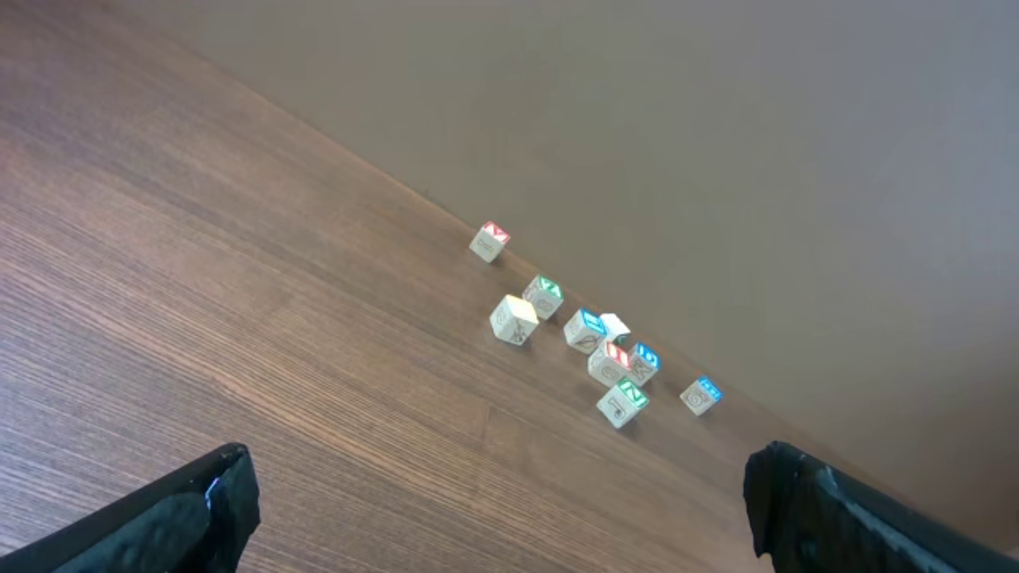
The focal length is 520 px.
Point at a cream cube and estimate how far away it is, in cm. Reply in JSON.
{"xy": [610, 360], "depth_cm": 50.4}
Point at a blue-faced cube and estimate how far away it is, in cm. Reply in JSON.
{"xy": [585, 333], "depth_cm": 53.0}
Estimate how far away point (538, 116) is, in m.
0.564
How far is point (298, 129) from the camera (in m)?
0.550
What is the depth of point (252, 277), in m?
0.344
